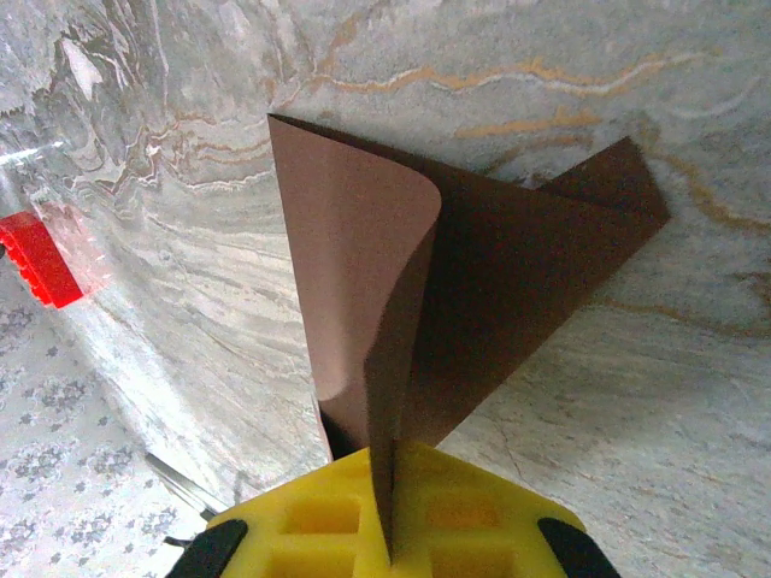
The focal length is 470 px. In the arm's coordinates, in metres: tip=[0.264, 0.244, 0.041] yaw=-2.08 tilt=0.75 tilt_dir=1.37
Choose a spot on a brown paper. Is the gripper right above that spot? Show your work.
Brown paper: at (427, 301)
Where the gripper would land: (456, 400)
Error right in the picture ≈ -0.008 m
Error up in the picture ≈ 0.025 m
Picture right, in the arm's axes = (cos(yaw), sin(yaw)) = (cos(-2.08), sin(-2.08)) = (-0.487, -0.873)
Picture up, in the arm's axes = (-sin(yaw), cos(yaw)) = (0.873, -0.487)
Move = error right × picture right + error up × picture up = -0.008 × (-0.487, -0.873) + 0.025 × (0.873, -0.487) = (0.026, -0.005) m
New position = tip + move = (0.264, 0.244) + (0.026, -0.005) = (0.290, 0.239) m
Distance to move = √(0.026² + (-0.005)²) = 0.026 m
Lined up (within 0.02 m)? 0.026 ≥ 0.02, so no
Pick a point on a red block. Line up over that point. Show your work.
Red block: at (30, 247)
Where the gripper would land: (456, 400)
Error right in the picture ≈ -0.323 m
Error up in the picture ≈ -0.078 m (as if seen from straight overhead; perspective puts the point's pixel above the landing spot)
Picture right, in the arm's axes = (cos(yaw), sin(yaw)) = (cos(-2.08), sin(-2.08)) = (-0.487, -0.873)
Picture up, in the arm's axes = (-sin(yaw), cos(yaw)) = (0.873, -0.487)
Move = error right × picture right + error up × picture up = -0.323 × (-0.487, -0.873) + (-0.078) × (0.873, -0.487) = (0.089, 0.320) m
New position = tip + move = (0.264, 0.244) + (0.089, 0.320) = (0.353, 0.564) m
Distance to move = √(0.089² + 0.320²) = 0.332 m
Already lined up (within 0.02 m)? 0.332 ≥ 0.02, so no
